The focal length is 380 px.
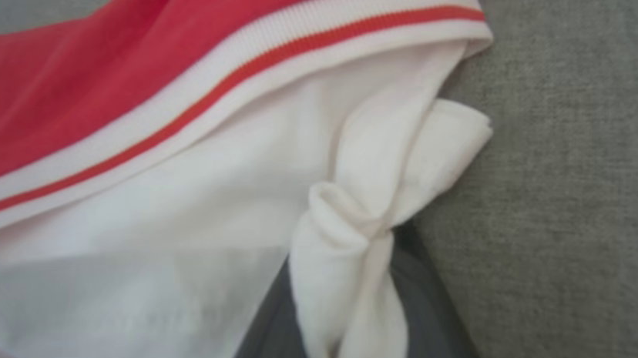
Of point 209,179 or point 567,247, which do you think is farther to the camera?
point 209,179

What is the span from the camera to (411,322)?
0.064 meters

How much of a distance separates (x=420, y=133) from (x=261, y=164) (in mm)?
34

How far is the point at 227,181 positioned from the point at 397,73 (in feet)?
0.141

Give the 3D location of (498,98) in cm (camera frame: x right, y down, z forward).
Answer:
(3.8, -1.7, 7.5)

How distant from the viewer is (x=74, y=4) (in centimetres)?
15.2

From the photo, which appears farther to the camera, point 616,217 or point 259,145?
point 259,145

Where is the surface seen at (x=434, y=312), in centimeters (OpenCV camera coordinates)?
(2.0, 2.3, 6.3)

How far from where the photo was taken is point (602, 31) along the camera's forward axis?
70 millimetres

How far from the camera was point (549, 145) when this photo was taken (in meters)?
0.069

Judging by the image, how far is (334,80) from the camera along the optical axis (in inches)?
3.14

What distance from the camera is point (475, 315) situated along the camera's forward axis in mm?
68

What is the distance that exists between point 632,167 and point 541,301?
0.099 ft

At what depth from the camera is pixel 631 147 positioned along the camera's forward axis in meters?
0.063

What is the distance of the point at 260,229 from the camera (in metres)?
0.089

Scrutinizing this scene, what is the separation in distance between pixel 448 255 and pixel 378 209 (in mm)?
17

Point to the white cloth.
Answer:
[348, 251]

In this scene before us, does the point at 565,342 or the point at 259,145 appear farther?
the point at 259,145
